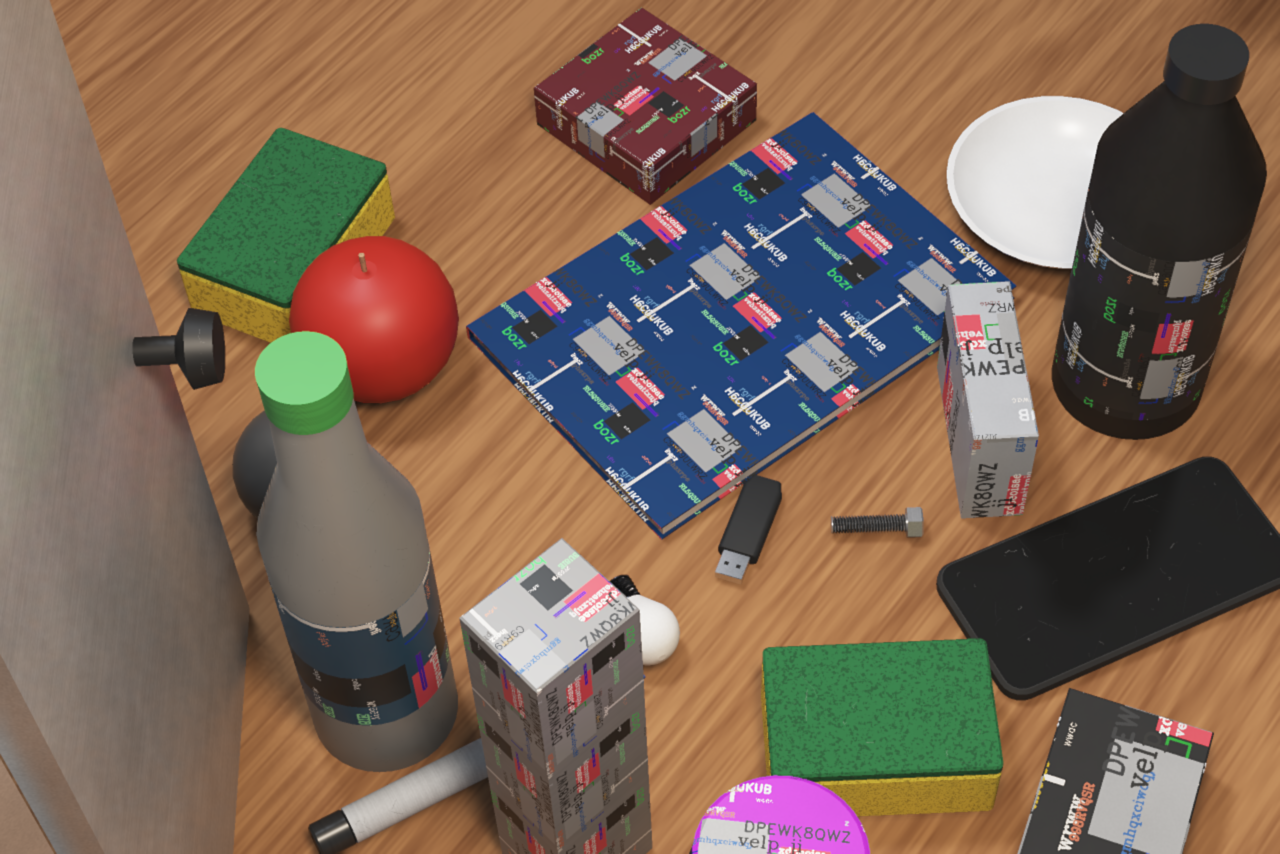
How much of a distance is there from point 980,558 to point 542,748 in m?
0.27

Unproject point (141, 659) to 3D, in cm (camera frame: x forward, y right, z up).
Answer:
(73.4, -16.4, -7.7)

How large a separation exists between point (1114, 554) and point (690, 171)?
28.7cm

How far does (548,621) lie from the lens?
0.72m

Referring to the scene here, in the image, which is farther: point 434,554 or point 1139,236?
point 434,554

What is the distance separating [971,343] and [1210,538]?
5.15 inches

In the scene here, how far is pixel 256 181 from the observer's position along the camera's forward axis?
103.5cm

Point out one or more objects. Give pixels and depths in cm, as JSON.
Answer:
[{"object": "plug", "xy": [748, 527], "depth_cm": 95.3}, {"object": "bolt", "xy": [882, 523], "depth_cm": 95.1}]

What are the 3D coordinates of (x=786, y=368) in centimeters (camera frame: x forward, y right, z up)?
(100.0, 6.6, 2.6)

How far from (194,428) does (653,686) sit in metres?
0.25

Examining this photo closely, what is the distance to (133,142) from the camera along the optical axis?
3.624 feet

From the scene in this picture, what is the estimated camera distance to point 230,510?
97.5 cm

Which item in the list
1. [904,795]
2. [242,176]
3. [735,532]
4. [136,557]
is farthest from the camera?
[242,176]

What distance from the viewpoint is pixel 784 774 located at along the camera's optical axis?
0.85 metres

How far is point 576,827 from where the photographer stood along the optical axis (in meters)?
0.81

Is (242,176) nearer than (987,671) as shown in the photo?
No

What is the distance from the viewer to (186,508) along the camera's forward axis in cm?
82.1

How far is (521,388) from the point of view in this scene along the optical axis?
100.8cm
